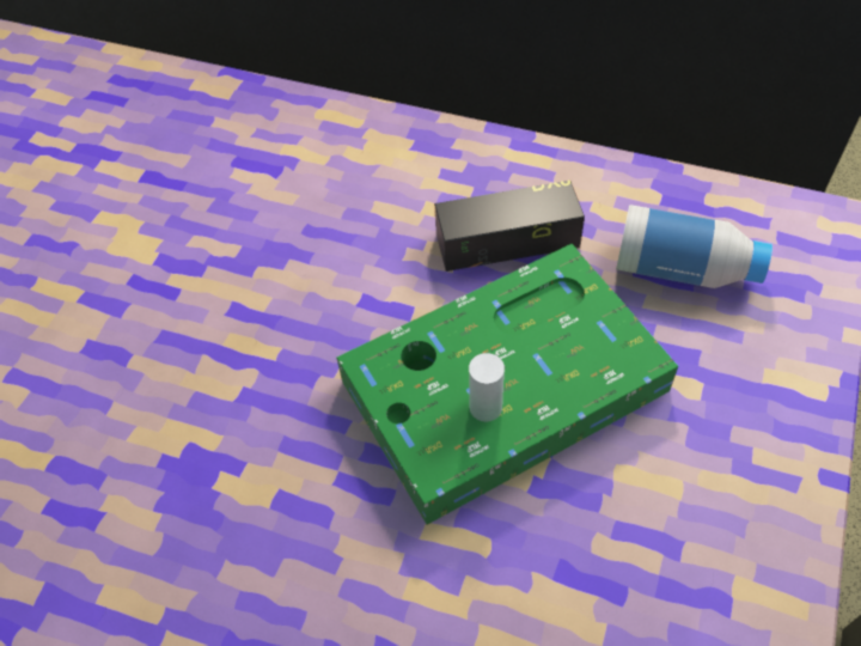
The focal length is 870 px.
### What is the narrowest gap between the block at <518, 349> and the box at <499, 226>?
0.020 m.

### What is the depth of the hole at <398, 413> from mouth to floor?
0.010 m.

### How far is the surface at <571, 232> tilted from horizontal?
90°.

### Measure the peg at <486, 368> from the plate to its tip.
0.048 m.

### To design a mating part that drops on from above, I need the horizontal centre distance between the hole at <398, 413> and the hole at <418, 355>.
0.047 m.

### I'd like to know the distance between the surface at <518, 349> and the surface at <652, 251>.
0.129 m.

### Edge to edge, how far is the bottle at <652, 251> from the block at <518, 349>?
0.023 m.

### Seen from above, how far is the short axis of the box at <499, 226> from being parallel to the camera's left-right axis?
83°.

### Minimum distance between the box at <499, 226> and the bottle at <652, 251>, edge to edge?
0.030 m.

